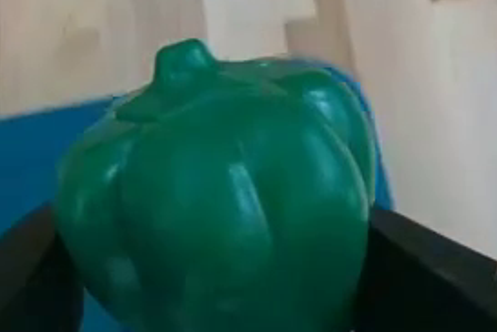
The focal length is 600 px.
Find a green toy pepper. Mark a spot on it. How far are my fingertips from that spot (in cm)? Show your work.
Where the fingertips would meet: pixel (225, 217), depth ≈ 10.9 cm
Green toy pepper: pixel (215, 228), depth ≈ 7.3 cm
Forward = object depth − fingertip depth = 7.3 − 10.9 = -3.6 cm
Right of the fingertips ≈ -0.5 cm
Down from the fingertips ≈ -0.5 cm
Straight-line distance = √(forward² + right² + down²) = √((-3.6)² + (-0.5)² + (-0.5)²) = 3.7 cm
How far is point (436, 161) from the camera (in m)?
0.22
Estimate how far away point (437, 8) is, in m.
0.23
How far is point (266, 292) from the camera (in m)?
0.08
